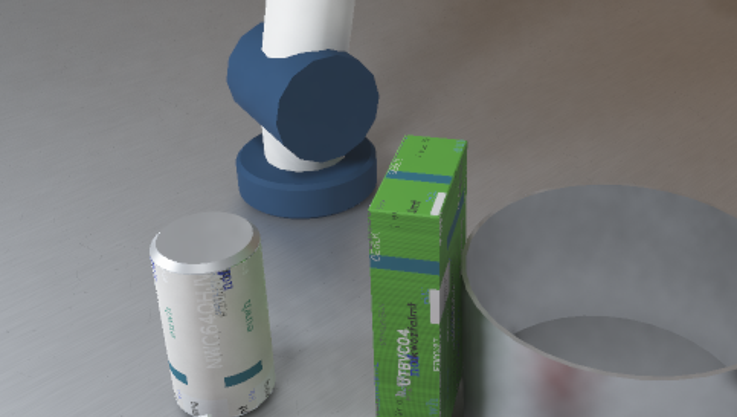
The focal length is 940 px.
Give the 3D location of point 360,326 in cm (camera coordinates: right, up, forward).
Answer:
(-0.5, -8.6, 70.0)

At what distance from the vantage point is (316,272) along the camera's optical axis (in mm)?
760

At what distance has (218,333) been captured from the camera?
1.920 feet

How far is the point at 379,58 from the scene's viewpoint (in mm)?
1134

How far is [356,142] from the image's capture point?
0.819 metres

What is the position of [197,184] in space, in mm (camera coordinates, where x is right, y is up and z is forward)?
(-158, 23, 889)

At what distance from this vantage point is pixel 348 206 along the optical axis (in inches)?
32.81

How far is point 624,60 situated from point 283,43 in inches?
19.97

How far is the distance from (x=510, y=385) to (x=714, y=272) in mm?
195

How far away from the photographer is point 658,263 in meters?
0.653

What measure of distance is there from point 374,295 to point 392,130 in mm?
462

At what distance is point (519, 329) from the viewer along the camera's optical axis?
67.9cm

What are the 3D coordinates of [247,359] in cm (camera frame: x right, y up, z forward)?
(-7.5, -9.4, 60.5)

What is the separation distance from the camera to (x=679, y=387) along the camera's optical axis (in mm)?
471

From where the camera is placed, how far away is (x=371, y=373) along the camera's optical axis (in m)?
0.656
